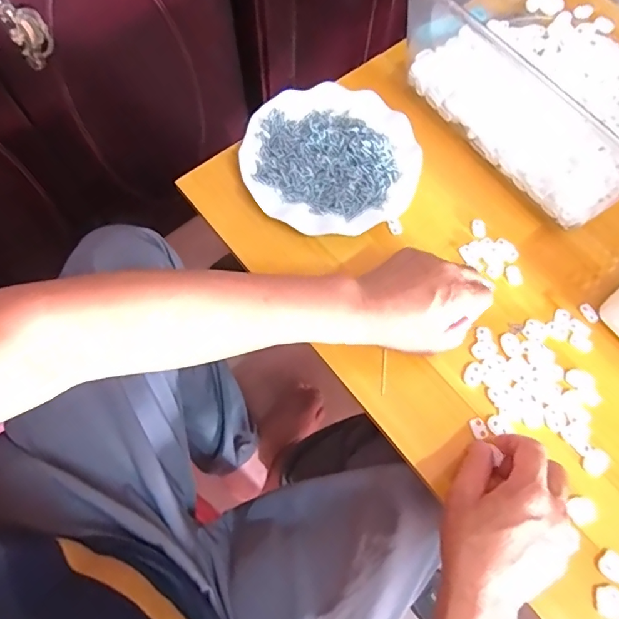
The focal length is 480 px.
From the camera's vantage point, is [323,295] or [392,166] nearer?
[323,295]

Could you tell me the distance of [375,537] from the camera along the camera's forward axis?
439mm

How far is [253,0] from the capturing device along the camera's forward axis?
696mm

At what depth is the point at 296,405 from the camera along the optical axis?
82.8 centimetres

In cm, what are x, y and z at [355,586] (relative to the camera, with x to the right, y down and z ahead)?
(4.1, 24.8, 42.7)

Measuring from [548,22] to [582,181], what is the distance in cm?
24.7

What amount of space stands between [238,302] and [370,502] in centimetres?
23.7

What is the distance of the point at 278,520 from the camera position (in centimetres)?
50.7

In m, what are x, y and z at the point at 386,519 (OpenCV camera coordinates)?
(0.071, 0.195, 0.441)

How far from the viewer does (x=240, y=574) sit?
466mm

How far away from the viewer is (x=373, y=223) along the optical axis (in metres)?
0.479

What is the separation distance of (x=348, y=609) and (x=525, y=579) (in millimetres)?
167

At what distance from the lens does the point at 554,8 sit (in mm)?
592

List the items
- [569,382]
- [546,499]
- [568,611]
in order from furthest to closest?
[569,382] → [568,611] → [546,499]

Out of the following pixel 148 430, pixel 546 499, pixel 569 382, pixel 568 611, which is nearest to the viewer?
pixel 546 499

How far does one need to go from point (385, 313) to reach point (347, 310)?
0.032 metres

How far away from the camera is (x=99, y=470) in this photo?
0.473 metres

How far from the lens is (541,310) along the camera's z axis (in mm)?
465

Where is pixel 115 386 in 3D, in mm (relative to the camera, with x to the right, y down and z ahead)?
(-192, 76, 469)

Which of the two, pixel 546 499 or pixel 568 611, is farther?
pixel 568 611

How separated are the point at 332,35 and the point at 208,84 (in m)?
0.235

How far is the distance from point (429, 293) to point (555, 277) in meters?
0.176
